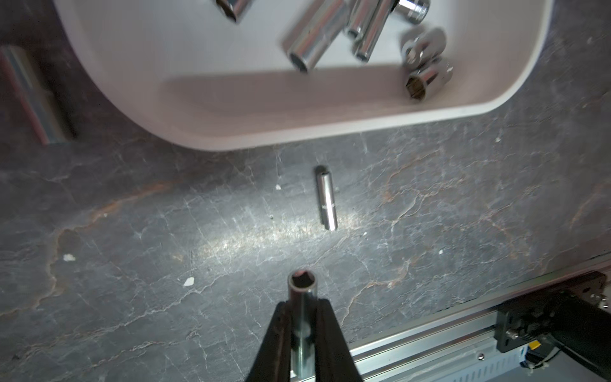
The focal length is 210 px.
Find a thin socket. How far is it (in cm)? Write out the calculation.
Location: (327, 23)
Edges: (307, 24), (331, 42)
Size in pixels = √((331 - 307)² + (42 - 24)²) = 30 px
Physical size ≈ 2.0 cm
Depth = focal length × physical size / size in pixels = 210 × 2.0 / 30 = 14.0 cm
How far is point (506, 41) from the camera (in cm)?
14.6
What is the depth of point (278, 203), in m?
0.179
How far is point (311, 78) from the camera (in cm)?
16.1
